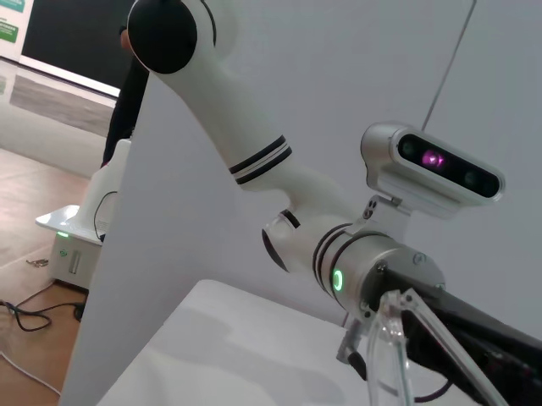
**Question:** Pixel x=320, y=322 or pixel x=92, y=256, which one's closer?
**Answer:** Pixel x=320, y=322

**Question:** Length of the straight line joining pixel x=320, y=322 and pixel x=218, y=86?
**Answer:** About 15.7in

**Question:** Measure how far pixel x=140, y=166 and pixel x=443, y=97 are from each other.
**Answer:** About 16.6in

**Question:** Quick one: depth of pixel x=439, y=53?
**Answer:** About 26.1in

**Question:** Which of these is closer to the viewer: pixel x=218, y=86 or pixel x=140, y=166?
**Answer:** Pixel x=218, y=86

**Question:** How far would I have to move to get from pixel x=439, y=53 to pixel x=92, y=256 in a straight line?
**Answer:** About 58.4in

